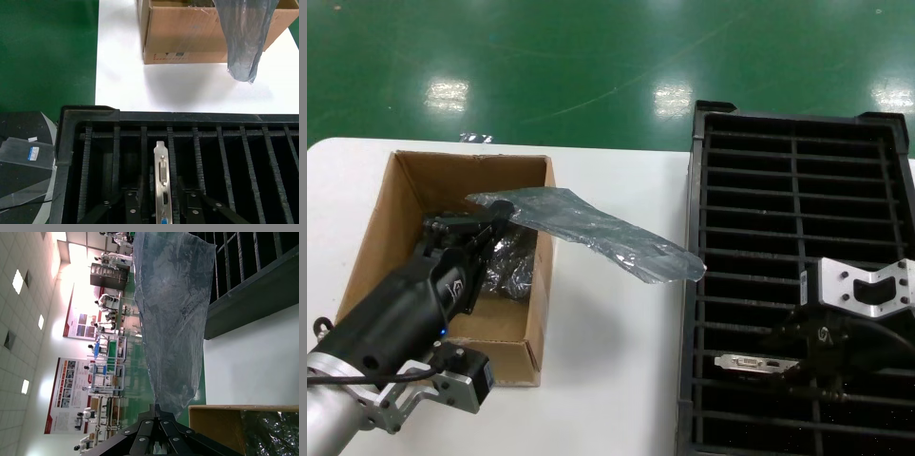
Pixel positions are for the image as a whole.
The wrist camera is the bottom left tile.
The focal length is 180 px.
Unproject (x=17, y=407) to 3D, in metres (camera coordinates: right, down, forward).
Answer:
(-3.826, 1.885, 5.324)

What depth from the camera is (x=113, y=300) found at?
4.64 meters

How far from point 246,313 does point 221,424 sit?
272 mm

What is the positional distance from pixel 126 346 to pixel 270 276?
5.83 m

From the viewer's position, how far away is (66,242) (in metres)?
6.72

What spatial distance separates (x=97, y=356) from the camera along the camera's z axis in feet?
19.22

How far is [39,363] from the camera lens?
6055mm

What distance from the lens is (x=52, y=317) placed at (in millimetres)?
6362

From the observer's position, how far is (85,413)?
575.7 cm

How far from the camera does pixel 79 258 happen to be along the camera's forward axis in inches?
273.53

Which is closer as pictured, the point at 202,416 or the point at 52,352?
the point at 202,416

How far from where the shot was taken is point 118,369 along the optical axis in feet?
19.54

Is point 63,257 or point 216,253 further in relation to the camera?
point 63,257

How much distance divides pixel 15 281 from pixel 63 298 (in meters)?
1.98

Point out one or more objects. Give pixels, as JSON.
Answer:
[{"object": "bag", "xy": [173, 315]}]

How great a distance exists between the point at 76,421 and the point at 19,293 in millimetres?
4158

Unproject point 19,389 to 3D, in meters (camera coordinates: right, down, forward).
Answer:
(-3.769, 1.353, 5.284)

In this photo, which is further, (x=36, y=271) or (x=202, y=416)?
(x=36, y=271)
